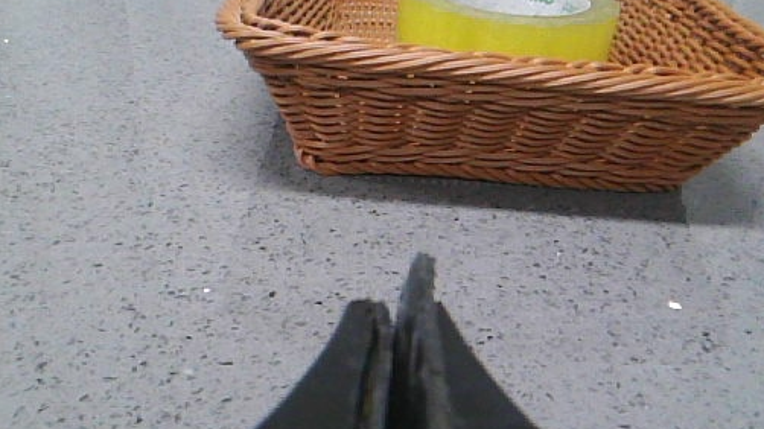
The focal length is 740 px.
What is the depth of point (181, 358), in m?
0.217
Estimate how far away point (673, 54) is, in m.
0.404
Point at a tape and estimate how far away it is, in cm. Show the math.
Location: (454, 6)
Opposite edges: (397, 2), (617, 21)
Size in the image = sqrt((617 - 397)^2 + (21 - 2)^2) = 221 px
Real size ≈ 10.6 cm
Depth = focal length * real size / size in the image = 740 * 10.6 / 221 = 35.5 cm
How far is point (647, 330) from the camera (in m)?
0.249
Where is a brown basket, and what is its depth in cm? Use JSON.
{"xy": [694, 78], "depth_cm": 27.7}
